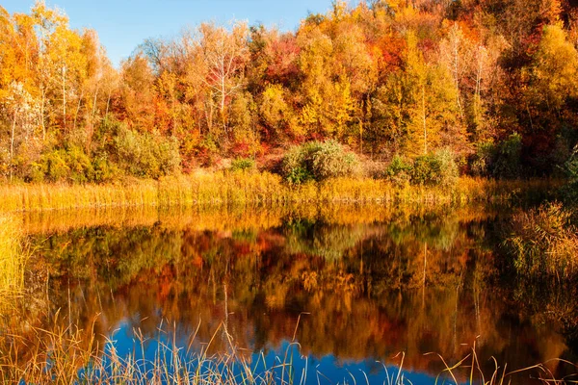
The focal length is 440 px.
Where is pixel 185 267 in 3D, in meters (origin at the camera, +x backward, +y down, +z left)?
(-11.86, 2.03, 2.82)

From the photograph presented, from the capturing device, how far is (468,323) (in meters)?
7.29

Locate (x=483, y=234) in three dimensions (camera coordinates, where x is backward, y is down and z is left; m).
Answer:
(-15.16, 1.46, -6.76)

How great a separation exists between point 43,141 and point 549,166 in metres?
31.8

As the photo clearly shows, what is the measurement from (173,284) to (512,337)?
6.96m

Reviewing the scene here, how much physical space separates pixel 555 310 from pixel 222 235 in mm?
11273

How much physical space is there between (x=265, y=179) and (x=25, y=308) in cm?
2013

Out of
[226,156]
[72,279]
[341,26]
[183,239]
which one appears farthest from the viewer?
[341,26]

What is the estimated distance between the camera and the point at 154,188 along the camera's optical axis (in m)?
25.8

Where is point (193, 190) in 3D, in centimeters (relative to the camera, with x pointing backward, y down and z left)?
(-2644, -15, 582)

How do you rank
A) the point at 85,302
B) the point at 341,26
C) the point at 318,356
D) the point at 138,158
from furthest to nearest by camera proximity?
the point at 341,26, the point at 138,158, the point at 85,302, the point at 318,356

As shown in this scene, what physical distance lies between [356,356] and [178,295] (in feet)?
14.5

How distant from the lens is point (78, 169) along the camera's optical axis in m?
26.1

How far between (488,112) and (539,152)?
6.19m

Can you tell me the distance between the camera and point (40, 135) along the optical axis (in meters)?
30.4

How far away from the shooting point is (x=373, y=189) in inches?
1030

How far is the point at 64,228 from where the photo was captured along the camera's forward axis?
17.3 meters

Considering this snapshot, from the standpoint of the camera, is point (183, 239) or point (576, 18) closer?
point (183, 239)

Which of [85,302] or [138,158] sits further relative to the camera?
[138,158]

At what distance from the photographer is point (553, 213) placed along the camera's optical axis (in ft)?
33.0

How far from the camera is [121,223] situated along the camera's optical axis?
61.8 feet

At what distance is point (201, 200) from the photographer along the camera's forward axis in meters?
26.5

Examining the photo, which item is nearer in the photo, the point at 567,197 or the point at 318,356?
the point at 318,356
